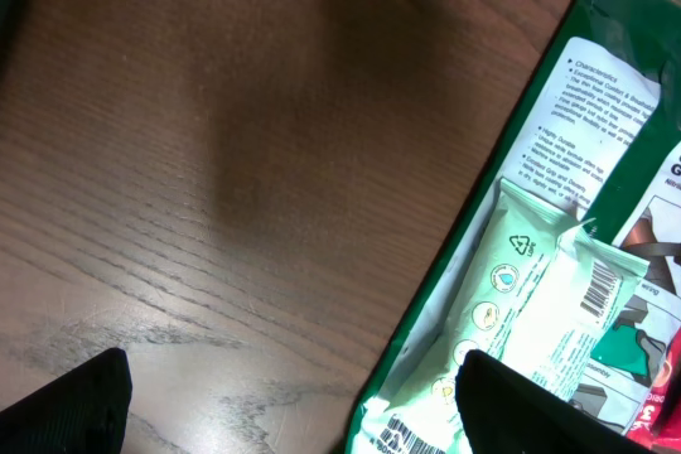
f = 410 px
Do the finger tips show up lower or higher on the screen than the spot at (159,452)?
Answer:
higher
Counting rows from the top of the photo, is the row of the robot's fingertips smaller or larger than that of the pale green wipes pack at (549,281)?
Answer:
larger
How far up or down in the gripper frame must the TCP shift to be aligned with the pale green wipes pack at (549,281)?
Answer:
3.0 cm down
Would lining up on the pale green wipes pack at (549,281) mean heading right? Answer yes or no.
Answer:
yes
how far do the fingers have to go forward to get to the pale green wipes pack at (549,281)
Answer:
about 8.4 cm
